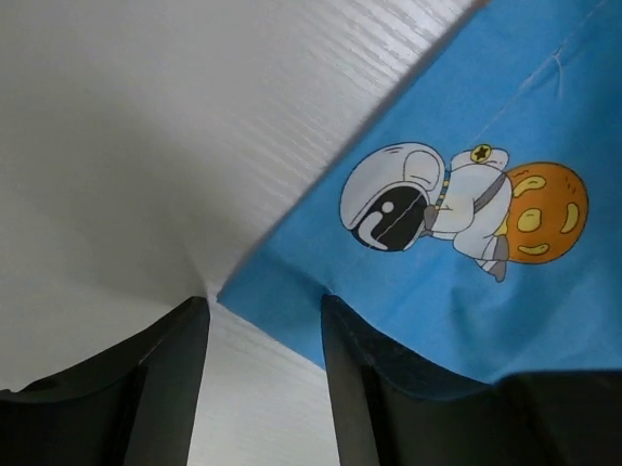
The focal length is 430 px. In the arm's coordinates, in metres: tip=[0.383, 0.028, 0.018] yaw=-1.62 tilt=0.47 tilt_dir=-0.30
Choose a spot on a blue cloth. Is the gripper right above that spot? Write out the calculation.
Blue cloth: pixel (507, 128)
Where the gripper would land: (260, 297)
Error right in the image ≈ 0.079 m
Error up in the image ≈ 0.057 m
Image right, in the arm's axes = (cos(yaw), sin(yaw)) = (cos(-1.62), sin(-1.62)) = (-0.049, -0.999)
Image up, in the arm's axes = (-sin(yaw), cos(yaw)) = (0.999, -0.049)
Move = error right · image right + error up · image up = 0.079 · (-0.049, -0.999) + 0.057 · (0.999, -0.049) = (0.053, -0.082) m
Goal = tip + move = (0.383, 0.028) + (0.053, -0.082) = (0.436, -0.054) m
Length of the move = √(0.053² + (-0.082)²) = 0.098 m
Lined up (within 0.02 m)? 0.098 ≥ 0.02, so no
